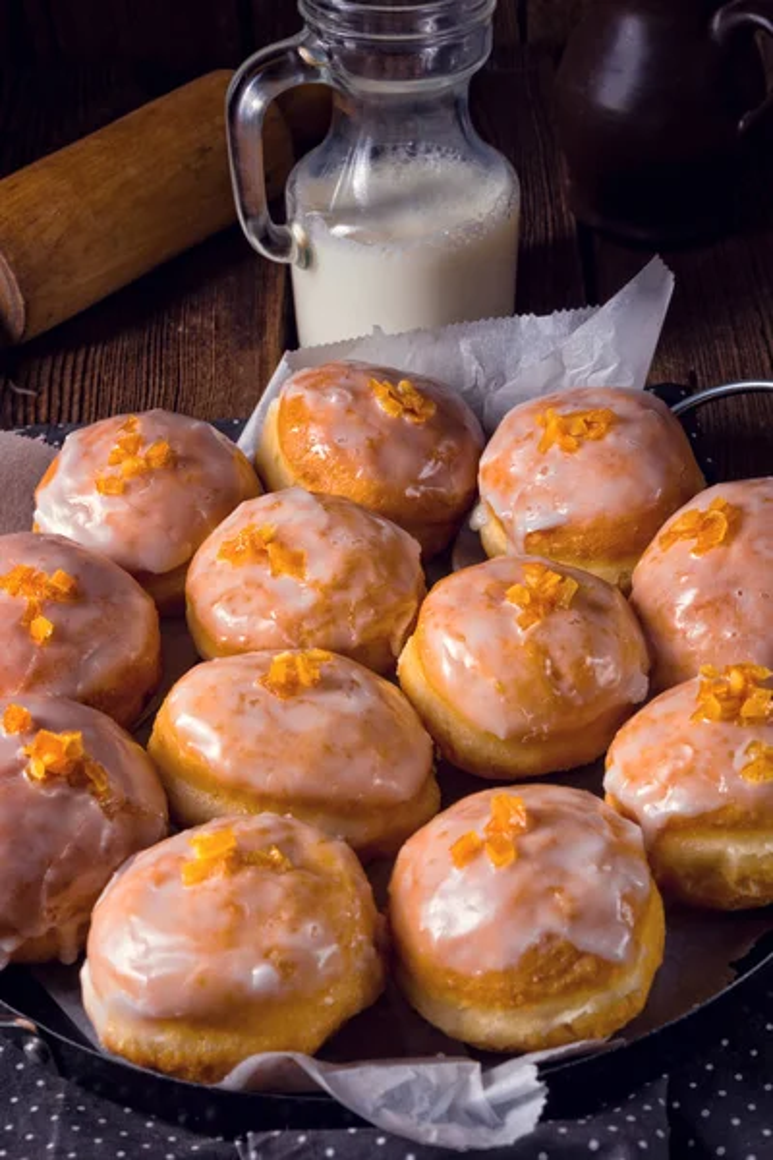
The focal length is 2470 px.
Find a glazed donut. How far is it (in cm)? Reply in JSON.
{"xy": [232, 946], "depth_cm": 62.5}
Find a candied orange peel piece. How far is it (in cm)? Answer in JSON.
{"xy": [227, 857], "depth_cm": 63.6}
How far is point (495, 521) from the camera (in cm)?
78.9
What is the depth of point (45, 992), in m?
0.658
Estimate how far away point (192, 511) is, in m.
0.776
